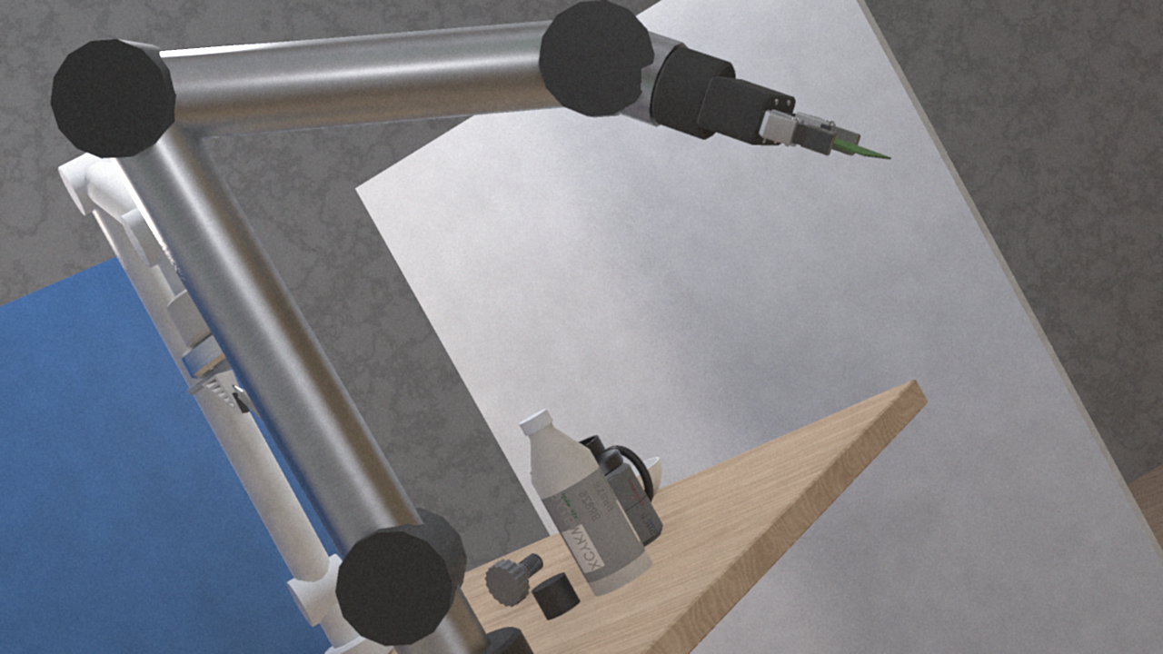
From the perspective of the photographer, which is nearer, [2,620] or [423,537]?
[423,537]

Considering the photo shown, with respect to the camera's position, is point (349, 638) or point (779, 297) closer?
point (349, 638)

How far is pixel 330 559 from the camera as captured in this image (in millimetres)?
2198

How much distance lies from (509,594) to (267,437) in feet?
2.02

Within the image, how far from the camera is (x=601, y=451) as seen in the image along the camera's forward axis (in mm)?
2076

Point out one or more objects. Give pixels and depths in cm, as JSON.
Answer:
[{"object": "bolt", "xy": [511, 579], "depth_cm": 205.6}, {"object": "tile", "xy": [859, 150], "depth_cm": 166.2}]

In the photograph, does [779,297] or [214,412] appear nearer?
[214,412]

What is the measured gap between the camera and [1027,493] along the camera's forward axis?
2.43 m

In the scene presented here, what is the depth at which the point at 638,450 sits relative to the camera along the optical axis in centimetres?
268.0

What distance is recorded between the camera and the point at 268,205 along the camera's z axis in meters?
4.48

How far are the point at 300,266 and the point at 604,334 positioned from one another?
1961mm

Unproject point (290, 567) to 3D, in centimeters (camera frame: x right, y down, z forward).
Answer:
(-31.8, 26.3, 218.1)

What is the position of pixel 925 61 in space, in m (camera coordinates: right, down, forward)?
(0.813, -0.628, 4.715)

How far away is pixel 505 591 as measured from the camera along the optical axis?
2.07 meters

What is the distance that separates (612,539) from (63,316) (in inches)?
33.91

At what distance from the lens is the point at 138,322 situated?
2477mm

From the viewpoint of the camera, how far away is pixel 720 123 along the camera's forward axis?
5.507ft

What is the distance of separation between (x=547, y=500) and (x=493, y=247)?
861 millimetres
